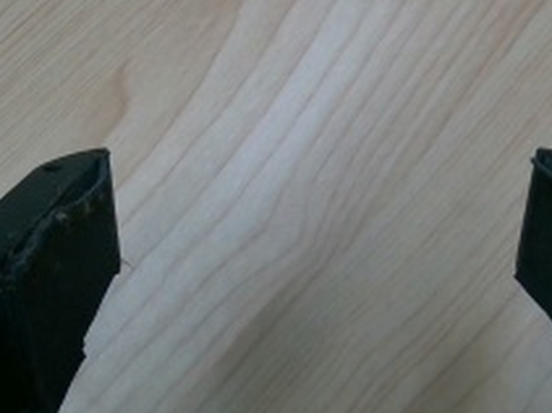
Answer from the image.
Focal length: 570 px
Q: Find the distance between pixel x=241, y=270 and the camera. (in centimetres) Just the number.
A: 13.4
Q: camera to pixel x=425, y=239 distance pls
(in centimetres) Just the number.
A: 13.0
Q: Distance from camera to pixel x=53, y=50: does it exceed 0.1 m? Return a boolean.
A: True
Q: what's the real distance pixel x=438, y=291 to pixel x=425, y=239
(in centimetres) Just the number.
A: 1.2
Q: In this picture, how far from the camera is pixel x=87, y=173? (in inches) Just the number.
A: 3.6
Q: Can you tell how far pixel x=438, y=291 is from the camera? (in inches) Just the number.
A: 4.9
